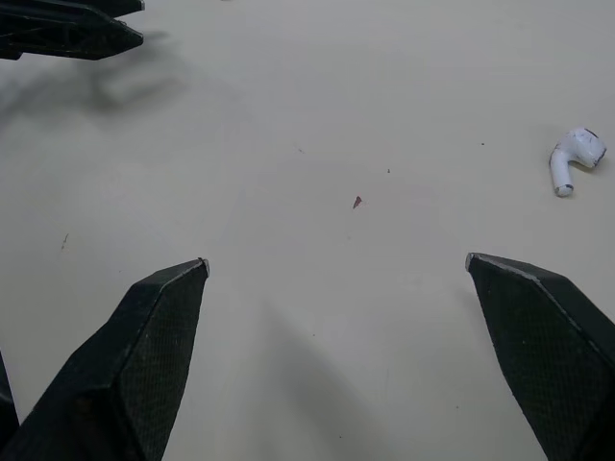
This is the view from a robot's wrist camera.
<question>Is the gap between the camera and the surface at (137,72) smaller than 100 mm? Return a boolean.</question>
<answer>False</answer>
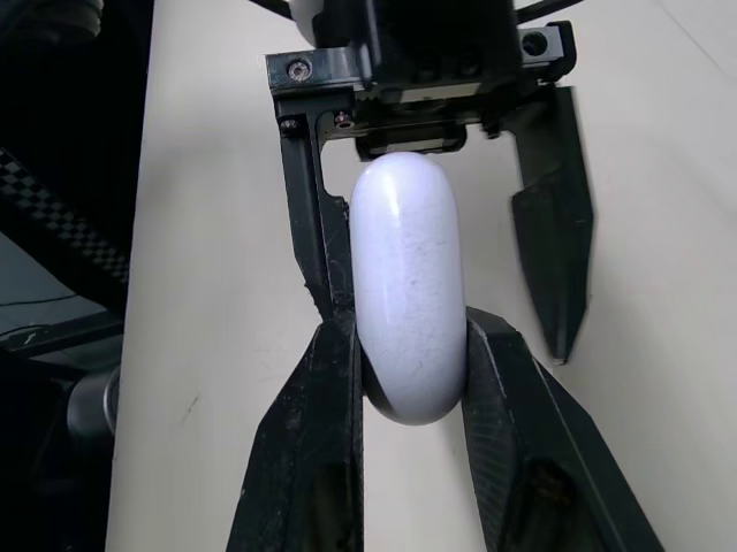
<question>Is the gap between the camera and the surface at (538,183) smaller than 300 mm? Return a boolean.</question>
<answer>True</answer>
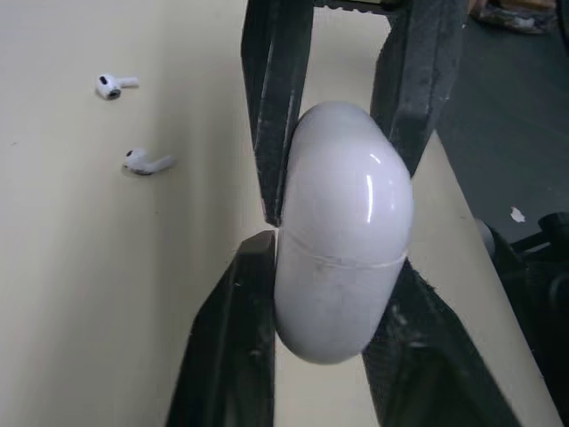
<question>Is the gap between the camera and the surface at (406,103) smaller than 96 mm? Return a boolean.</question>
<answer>True</answer>
